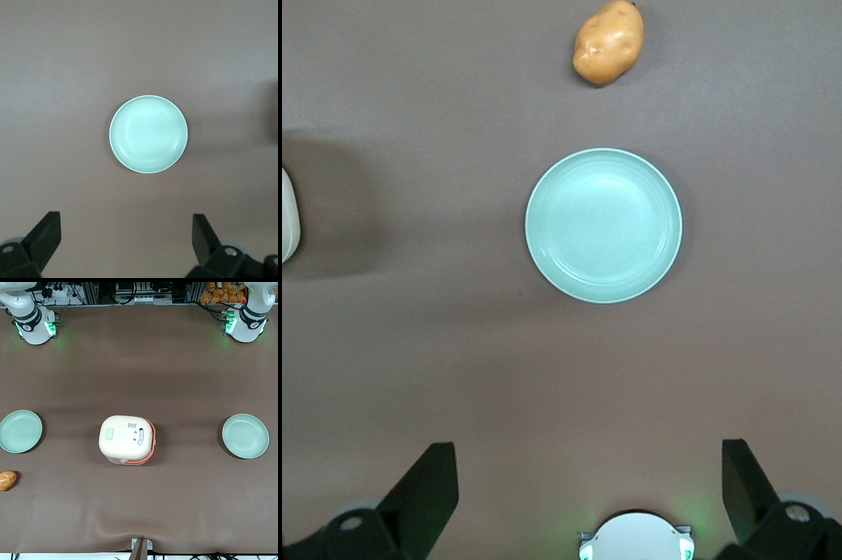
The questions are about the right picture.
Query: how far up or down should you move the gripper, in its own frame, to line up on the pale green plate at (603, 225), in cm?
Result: 6.9 centimeters up
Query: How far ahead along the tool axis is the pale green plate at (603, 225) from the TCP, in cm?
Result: 43.8 centimeters
